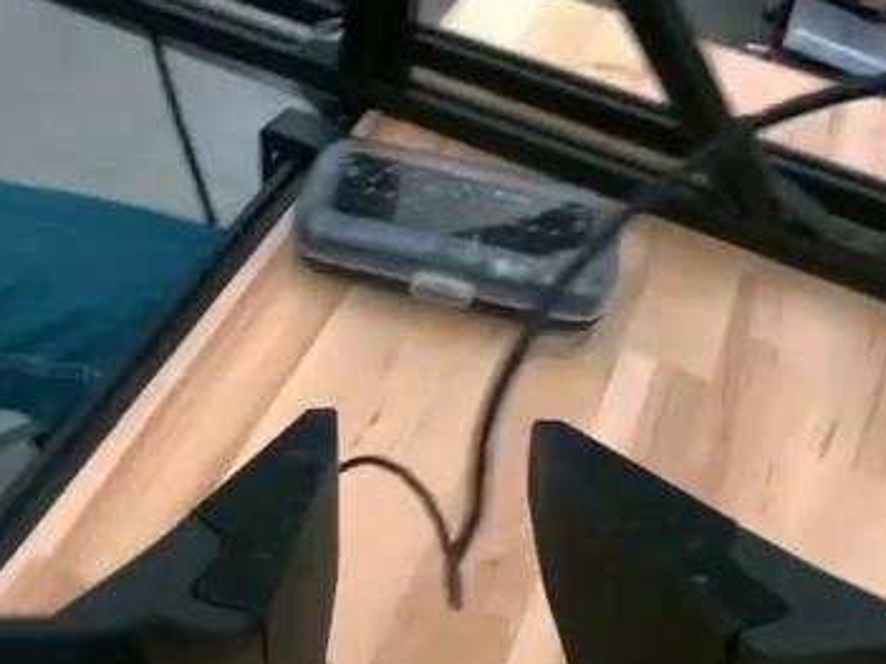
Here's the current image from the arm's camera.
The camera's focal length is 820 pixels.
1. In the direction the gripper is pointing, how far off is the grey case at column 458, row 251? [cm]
About 27.5 centimetres along the axis.
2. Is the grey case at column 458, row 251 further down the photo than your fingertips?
No.
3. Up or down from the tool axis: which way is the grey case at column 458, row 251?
It's down in the gripper's frame.
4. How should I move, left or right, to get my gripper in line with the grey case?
For the grey case, it's right.
